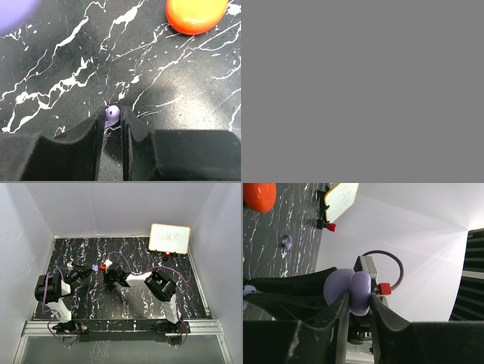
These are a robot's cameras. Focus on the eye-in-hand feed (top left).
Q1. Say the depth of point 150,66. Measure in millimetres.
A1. 150 millimetres

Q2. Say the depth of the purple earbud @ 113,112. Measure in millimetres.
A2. 147 millimetres

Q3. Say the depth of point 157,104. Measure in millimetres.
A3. 146 millimetres

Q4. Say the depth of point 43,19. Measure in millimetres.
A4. 184 millimetres

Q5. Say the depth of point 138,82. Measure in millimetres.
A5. 152 millimetres

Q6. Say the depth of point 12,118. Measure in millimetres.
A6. 190 millimetres

